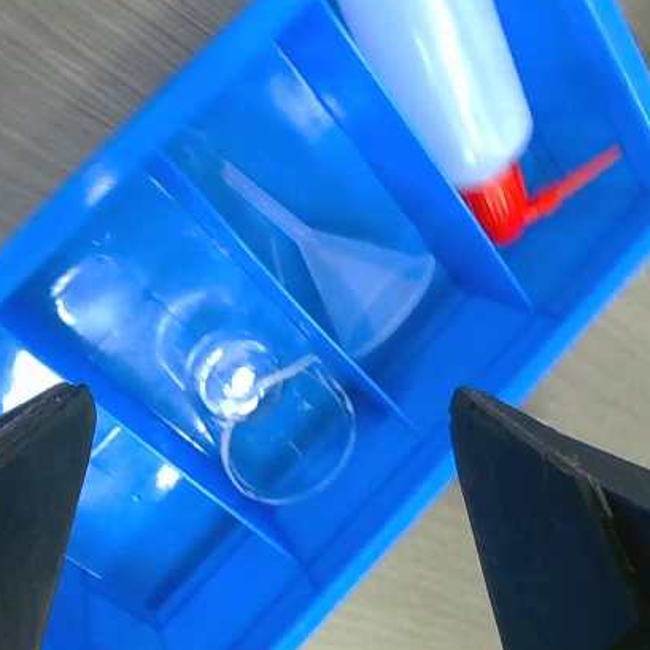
Question: State the distance between the gripper fingertips and the funnel at <369, 283>. I need it in centimetres.
Answer: 17.7

Question: Say whether the blue bin at <196, 584> is less than 37 centimeters from the pincer tips.
Answer: yes

